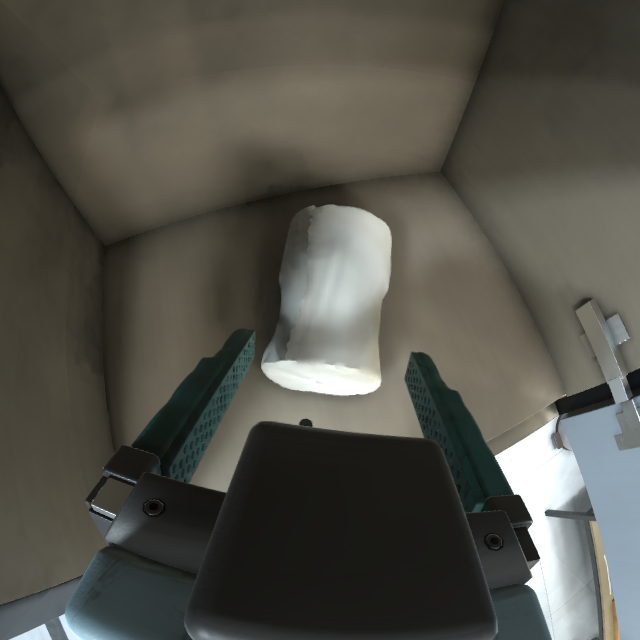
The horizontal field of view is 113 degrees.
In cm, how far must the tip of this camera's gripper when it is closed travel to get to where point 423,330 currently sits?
12.7

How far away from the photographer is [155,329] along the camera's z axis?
0.254 metres

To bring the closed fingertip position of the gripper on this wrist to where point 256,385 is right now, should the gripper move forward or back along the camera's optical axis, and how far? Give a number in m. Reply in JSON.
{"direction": "forward", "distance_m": 0.073}

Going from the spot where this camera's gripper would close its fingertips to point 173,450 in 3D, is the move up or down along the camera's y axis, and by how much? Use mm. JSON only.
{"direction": "down", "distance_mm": 17}

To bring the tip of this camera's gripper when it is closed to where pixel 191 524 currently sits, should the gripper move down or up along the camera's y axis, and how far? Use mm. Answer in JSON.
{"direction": "down", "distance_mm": 19}

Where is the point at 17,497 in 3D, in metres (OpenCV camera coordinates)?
(-0.150, 0.088, 0.093)

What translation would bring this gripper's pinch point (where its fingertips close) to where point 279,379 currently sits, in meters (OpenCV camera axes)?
(-0.033, 0.022, 0.048)

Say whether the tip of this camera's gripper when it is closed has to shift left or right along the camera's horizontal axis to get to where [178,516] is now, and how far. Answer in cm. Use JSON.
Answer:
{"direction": "left", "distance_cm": 3.2}

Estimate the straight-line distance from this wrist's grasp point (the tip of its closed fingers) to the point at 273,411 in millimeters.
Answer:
91

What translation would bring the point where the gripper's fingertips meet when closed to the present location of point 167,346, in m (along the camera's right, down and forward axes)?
(-0.133, 0.004, 0.081)

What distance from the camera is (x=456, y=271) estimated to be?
0.958ft

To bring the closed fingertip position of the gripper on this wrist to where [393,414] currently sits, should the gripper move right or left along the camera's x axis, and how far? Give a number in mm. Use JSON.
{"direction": "right", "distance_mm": 50}

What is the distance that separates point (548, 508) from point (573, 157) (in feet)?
6.310

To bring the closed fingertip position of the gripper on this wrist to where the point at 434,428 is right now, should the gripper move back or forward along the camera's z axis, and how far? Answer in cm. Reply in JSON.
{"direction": "back", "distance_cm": 5.4}

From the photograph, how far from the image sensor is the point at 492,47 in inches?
7.55

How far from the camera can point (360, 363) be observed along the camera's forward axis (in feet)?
0.566

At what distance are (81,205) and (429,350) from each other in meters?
0.340

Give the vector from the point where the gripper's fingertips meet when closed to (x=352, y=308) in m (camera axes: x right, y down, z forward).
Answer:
(0.012, -0.025, 0.016)

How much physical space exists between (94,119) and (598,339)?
423 millimetres

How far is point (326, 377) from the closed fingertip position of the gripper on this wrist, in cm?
2.6
